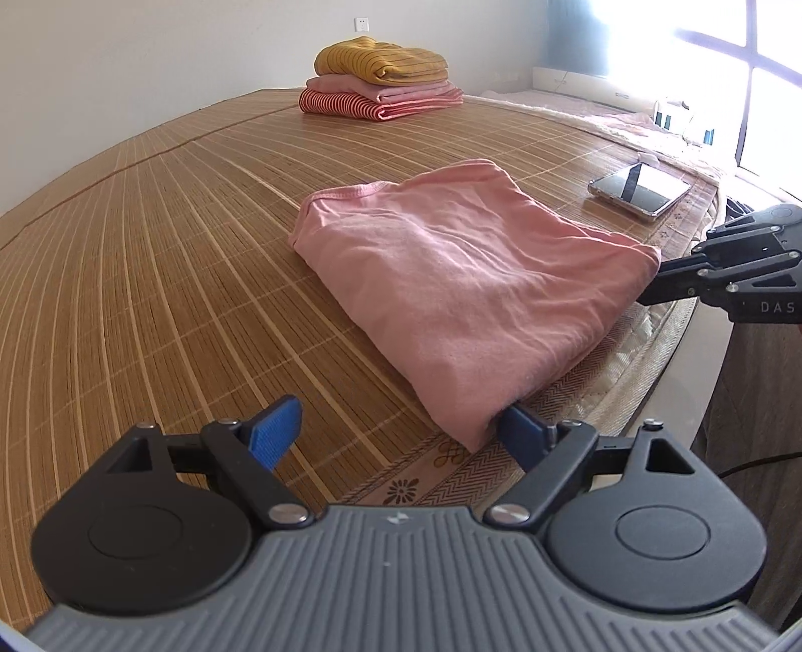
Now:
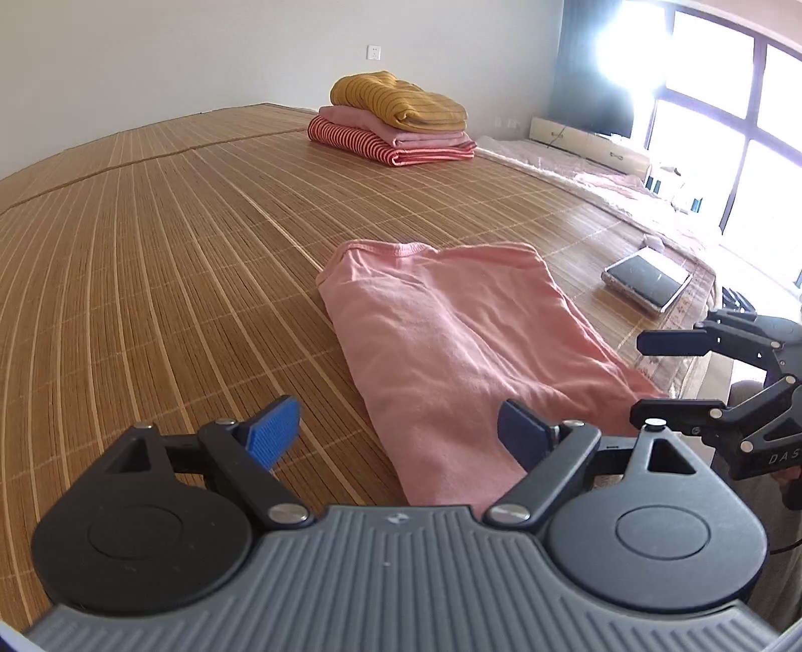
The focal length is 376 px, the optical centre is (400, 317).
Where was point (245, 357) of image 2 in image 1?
[235, 292]
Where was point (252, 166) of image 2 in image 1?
[247, 143]
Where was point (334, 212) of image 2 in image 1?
[321, 166]
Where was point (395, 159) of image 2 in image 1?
[381, 114]
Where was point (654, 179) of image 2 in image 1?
[664, 115]
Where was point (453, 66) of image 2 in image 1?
[444, 27]
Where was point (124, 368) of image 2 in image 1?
[131, 320]
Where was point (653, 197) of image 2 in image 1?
[664, 133]
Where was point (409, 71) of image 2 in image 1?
[400, 37]
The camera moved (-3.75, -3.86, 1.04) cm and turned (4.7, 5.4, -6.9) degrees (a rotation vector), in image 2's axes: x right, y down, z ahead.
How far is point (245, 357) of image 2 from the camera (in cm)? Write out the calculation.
Same point in image 1: (235, 292)
Lens distortion: too large to triangulate
Estimated depth ≈ 22.2 cm
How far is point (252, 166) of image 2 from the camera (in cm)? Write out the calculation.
Same point in image 1: (247, 143)
Lens distortion: too large to triangulate
Estimated depth ≈ 54.1 cm
